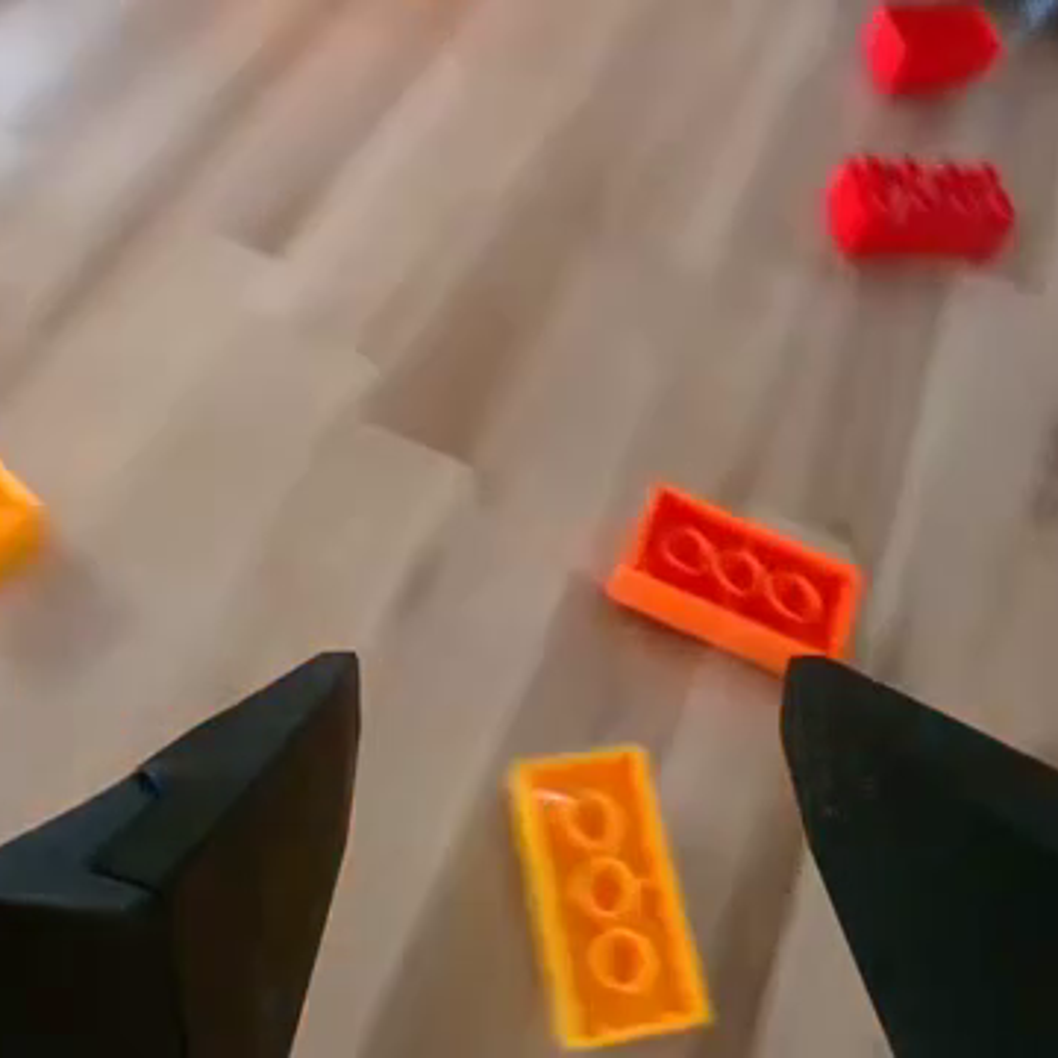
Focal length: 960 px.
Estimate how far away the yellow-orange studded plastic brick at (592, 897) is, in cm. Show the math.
True span ~ 3.4 cm
Edges: (534, 911), (674, 878)
Span in the image = sqrt((674 - 534)**2 + (911 - 878)**2) = 144 px
Depth = focal length * true span / span in the image = 960 * 3.4 / 144 = 22.7 cm
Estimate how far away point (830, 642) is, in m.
0.265
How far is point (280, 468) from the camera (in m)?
0.291
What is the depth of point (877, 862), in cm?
8.7
